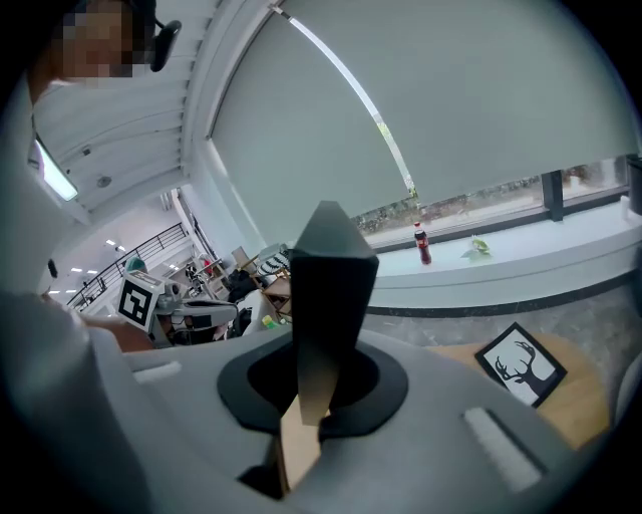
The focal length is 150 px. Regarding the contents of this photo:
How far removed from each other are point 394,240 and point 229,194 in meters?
1.960

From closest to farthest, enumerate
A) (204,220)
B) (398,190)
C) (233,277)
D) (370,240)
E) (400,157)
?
(400,157) < (398,190) < (370,240) < (233,277) < (204,220)

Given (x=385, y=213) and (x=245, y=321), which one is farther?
(x=245, y=321)

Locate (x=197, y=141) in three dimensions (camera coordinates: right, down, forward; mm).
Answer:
(-1655, -1490, 1429)

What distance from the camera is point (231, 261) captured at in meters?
2.766

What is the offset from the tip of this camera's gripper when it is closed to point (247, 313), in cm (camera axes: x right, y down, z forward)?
(-75.2, 59.8, 132.6)

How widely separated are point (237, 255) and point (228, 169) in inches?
52.82

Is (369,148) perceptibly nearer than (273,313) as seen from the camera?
Yes

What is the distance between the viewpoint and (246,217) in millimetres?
1843

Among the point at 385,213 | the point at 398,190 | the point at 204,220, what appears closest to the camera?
the point at 398,190

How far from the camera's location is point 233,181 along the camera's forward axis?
1688 millimetres

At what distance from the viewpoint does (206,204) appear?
2128 mm

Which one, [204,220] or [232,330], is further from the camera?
[204,220]

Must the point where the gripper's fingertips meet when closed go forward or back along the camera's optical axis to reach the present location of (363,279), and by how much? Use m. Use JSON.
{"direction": "back", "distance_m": 0.049}

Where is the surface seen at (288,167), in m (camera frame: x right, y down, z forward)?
(-0.253, -0.678, 1.115)

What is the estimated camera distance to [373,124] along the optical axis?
2.123ft

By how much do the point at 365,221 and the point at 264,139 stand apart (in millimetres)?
1113

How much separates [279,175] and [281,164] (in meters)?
0.104

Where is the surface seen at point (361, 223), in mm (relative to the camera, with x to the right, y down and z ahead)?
(340, -230, 1200)

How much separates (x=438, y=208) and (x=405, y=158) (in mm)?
404

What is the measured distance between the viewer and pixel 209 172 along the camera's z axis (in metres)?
1.562

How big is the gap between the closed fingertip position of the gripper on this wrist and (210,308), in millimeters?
210

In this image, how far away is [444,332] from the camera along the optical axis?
0.684 m

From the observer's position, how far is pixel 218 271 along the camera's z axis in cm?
290.8

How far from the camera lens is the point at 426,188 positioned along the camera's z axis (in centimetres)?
66.4

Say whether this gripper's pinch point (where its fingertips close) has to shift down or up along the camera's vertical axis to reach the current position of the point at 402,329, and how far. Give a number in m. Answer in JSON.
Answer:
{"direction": "down", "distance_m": 0.474}

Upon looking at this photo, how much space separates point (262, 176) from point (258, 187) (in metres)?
0.160
